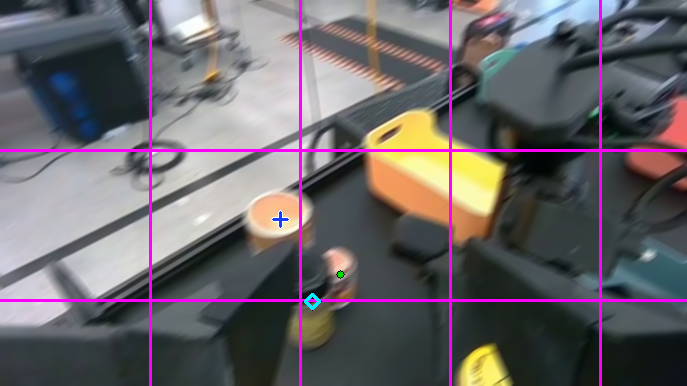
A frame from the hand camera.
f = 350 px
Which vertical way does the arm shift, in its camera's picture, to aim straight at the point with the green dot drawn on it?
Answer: down
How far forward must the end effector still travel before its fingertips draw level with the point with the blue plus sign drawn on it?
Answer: 20.7 centimeters
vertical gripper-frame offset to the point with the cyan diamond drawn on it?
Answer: 11.5 centimeters down
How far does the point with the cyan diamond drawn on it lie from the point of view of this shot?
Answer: 27.3 centimeters
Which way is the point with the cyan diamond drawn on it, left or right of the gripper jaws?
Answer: left
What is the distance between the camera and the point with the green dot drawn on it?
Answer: 33.1 centimeters
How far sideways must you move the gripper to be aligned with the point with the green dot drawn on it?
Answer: 1.6 centimeters to the left
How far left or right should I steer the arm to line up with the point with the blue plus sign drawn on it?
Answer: 7.3 centimeters to the left
